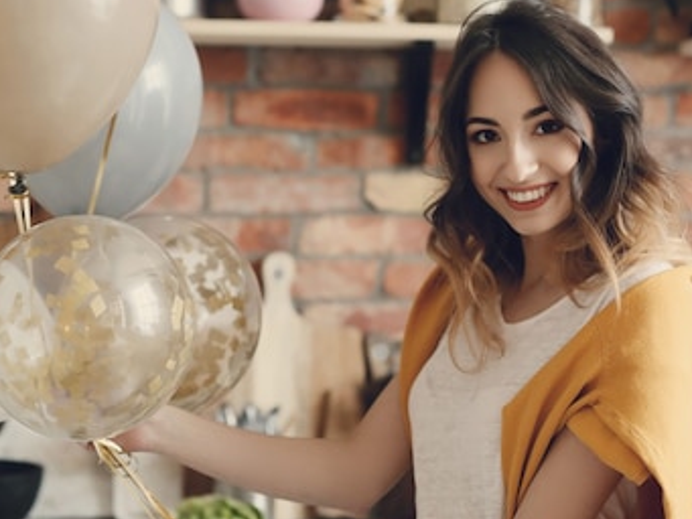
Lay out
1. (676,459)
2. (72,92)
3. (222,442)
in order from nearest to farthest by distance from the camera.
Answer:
(72,92) < (676,459) < (222,442)

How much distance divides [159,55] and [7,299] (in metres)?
0.36

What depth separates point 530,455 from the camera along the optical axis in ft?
4.97

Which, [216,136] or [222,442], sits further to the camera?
[216,136]

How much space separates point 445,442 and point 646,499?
244 mm

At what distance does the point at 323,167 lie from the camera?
2.57 metres

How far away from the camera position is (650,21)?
2.56 m

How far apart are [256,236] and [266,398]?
0.99 feet

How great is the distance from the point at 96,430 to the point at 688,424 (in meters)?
0.62

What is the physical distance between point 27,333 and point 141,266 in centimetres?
11

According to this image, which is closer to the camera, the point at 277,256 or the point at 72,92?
the point at 72,92

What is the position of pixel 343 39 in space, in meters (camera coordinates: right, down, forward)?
(0.00, -0.38, 2.37)

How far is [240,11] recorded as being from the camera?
239 cm

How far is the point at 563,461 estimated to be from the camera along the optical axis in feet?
4.82

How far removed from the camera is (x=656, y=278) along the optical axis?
1.49 meters

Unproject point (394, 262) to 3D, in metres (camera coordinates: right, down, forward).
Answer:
(0.09, 0.01, 2.58)

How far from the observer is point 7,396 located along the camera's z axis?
1.18 metres

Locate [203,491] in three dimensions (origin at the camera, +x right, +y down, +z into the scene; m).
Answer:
(-0.26, 0.42, 2.53)

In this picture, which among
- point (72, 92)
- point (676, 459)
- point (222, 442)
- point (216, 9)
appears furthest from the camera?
point (216, 9)

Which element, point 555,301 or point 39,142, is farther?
point 555,301

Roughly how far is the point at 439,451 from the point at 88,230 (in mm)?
613

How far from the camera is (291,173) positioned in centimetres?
257

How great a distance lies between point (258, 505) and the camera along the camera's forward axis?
7.83ft
